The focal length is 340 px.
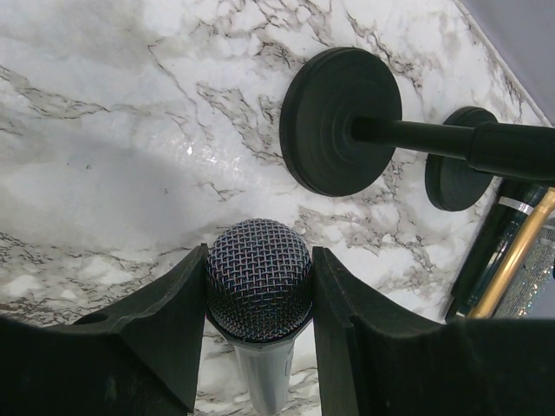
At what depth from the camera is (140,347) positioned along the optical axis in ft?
0.215

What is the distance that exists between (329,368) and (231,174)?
15.5cm

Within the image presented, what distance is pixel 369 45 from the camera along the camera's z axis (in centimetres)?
25.5

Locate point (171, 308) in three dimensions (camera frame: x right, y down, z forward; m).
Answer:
(-0.028, 0.024, 0.086)

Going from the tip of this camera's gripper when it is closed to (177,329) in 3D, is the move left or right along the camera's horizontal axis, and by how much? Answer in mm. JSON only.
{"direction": "left", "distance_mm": 21}

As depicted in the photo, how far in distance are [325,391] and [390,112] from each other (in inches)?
8.61

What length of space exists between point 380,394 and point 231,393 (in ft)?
0.877

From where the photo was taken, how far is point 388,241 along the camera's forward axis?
33.8cm

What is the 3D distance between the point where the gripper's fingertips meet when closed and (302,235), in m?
0.130

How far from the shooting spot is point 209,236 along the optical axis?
0.764 ft

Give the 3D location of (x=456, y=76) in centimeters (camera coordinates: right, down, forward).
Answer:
(16.7, -12.8, 31.8)

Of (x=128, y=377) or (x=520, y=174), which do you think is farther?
(x=520, y=174)

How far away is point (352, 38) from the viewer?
245mm

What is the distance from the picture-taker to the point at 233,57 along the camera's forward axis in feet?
0.673

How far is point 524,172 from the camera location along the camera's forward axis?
15.7cm

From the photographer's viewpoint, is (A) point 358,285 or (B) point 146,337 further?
(A) point 358,285

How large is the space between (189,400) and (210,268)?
4.5 centimetres

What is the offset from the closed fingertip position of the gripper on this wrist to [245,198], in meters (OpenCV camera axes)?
(-0.017, -0.028, 0.090)

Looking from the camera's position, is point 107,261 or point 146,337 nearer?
point 146,337

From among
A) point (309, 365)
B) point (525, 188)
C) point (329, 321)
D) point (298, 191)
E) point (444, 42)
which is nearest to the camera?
point (329, 321)

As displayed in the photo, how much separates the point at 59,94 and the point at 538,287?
62.7 centimetres

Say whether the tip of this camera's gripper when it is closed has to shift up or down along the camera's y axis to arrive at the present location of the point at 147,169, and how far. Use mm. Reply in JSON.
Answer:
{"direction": "up", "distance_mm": 44}

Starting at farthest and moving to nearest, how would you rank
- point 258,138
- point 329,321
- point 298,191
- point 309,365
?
1. point 309,365
2. point 298,191
3. point 258,138
4. point 329,321

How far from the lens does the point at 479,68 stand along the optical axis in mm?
332

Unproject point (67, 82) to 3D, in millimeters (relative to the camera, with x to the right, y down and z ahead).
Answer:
(-105, -64, 166)

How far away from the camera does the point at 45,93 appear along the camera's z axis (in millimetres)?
163

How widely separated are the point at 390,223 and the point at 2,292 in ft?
0.983
